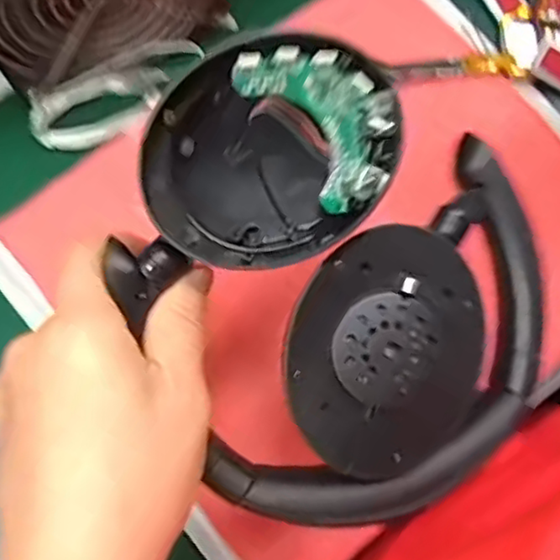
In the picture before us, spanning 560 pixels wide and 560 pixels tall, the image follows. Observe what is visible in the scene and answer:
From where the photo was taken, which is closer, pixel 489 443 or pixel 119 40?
pixel 489 443

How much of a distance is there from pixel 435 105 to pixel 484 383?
0.16m

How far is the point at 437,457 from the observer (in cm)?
23.9

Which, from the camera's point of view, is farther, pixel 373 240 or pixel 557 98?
pixel 557 98

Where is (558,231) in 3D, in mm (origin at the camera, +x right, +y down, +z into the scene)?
(147, -25, 342)

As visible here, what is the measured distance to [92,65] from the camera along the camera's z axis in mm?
353

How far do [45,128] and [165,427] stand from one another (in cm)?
21.9

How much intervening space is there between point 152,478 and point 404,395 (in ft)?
0.31

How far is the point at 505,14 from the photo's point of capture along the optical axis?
0.37 metres

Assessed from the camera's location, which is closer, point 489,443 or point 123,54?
point 489,443

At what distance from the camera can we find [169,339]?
218 millimetres

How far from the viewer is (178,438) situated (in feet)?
0.65

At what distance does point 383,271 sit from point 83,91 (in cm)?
20.9

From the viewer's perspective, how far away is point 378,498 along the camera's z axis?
0.23m

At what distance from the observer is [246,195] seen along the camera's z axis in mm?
247

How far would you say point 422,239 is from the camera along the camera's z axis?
0.779 ft

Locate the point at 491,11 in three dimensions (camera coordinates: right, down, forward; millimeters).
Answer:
(120, -150, 376)

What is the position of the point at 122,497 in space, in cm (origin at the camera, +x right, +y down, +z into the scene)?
(-4.5, 6.3, 18.6)

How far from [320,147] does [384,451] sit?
0.11 m

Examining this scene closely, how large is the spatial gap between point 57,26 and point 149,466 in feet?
0.75

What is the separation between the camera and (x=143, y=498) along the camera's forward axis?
0.19 m
